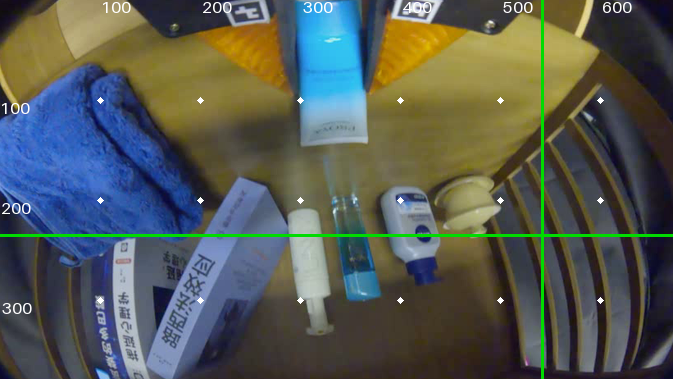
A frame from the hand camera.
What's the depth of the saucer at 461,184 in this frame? 12.2 in
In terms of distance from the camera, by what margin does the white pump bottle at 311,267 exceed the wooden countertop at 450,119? 3.9 in
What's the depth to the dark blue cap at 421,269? 10.9 in
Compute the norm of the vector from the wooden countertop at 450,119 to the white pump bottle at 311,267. 9.4 in
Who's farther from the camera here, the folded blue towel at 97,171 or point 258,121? point 258,121
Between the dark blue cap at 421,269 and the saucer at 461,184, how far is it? 5.1 in
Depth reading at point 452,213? 12.1 in
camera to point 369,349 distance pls 11.9 in
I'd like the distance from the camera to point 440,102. 7.4 in
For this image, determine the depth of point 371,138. 8.8 in
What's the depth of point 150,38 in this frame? 3.8 in
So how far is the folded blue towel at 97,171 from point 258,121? 4.6 in
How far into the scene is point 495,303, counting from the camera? 12.7 in
